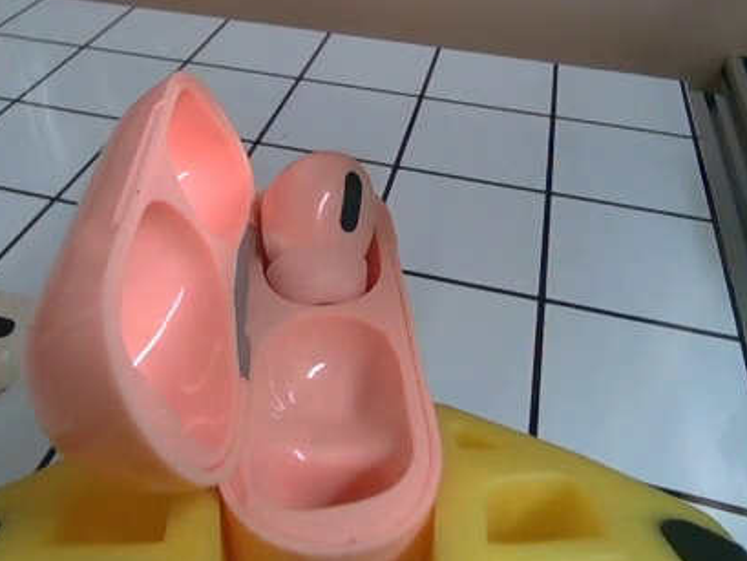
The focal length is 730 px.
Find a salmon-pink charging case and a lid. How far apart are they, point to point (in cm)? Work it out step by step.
Salmon-pink charging case: at (278, 402), depth ≈ 7.6 cm
Lid: at (163, 340), depth ≈ 6.8 cm
Offset across the image ≈ 1.3 cm
Depth offset = 7.6 - 6.8 = 0.8 cm
Total distance = sqrt(offset across the image^2 + depth offset^2) = sqrt(1.3^2 + 0.8^2) = 1.5 cm
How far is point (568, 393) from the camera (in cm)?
33.9
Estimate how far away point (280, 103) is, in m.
0.558
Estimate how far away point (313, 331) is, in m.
0.082
